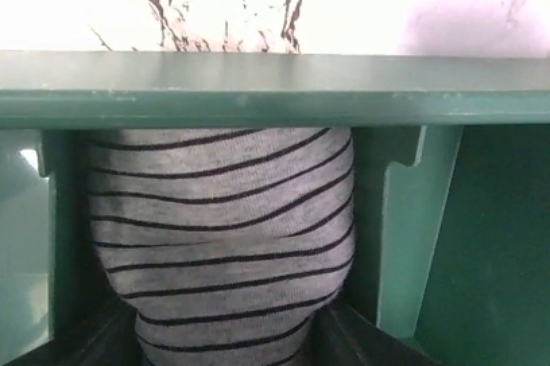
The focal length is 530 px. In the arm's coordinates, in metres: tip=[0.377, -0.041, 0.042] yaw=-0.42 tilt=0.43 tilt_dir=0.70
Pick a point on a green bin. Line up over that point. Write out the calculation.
Green bin: at (244, 86)
Where the gripper would land: (226, 293)
Offset right in the picture ≈ -0.002 m
Offset up in the picture ≈ 0.067 m
Picture right, in the arm's axes = (cos(yaw), sin(yaw)) = (cos(-0.42), sin(-0.42)) = (0.913, -0.408)
Picture up, in the arm's axes = (-sin(yaw), cos(yaw)) = (0.408, 0.913)
Move = offset right · picture right + offset up · picture up = -0.002 · (0.913, -0.408) + 0.067 · (0.408, 0.913) = (0.026, 0.062) m
New position = tip + move = (0.377, -0.041) + (0.026, 0.062) = (0.403, 0.021) m
Length of the move = √(0.026² + 0.062²) = 0.067 m
Lined up already (within 0.02 m)? 0.067 ≥ 0.02, so no
